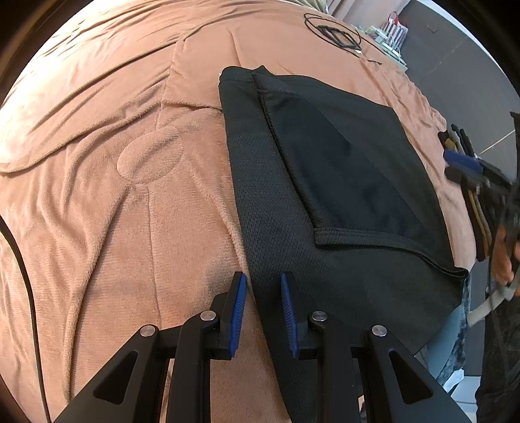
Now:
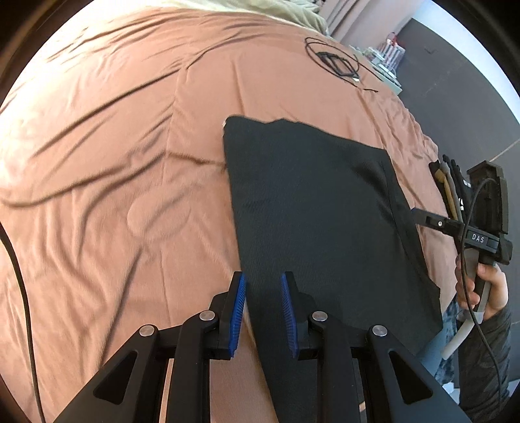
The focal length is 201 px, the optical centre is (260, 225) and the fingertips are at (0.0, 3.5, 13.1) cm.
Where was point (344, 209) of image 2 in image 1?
[351, 156]
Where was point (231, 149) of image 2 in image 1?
[227, 95]
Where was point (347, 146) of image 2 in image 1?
[351, 99]
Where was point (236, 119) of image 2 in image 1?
[232, 69]
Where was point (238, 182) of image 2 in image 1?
[234, 121]
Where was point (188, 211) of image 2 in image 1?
[181, 151]
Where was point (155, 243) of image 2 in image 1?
[143, 184]
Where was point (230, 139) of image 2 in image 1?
[227, 86]
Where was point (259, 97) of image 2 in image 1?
[258, 60]
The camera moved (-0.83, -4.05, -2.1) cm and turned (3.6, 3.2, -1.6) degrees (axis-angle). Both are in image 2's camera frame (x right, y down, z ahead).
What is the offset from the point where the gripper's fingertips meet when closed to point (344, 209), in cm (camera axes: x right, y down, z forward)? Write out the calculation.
In image 1: (351, 156)
Lens distortion: too large to triangulate
Depth ≈ 19.5 cm
Right of the camera ≈ 8.6 cm
Down from the camera ≈ -1.6 cm
From the fingertips = (right, down, depth) - fingertips = (8.6, -1.6, 19.5) - (0.0, 3.5, 13.1) = (8.6, -5.1, 6.4) cm
Is that point where the fingertips would close? no
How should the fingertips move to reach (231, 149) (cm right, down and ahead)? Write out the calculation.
In image 1: (227, 95)
Lens distortion: too large to triangulate
Depth ≈ 18.5 cm
Right of the camera ≈ -2.8 cm
Down from the camera ≈ -7.4 cm
From the fingertips = (right, down, depth) - fingertips = (-2.8, -7.4, 18.5) - (0.0, 3.5, 13.1) = (-2.8, -10.9, 5.4) cm
Is that point where the fingertips would close? no
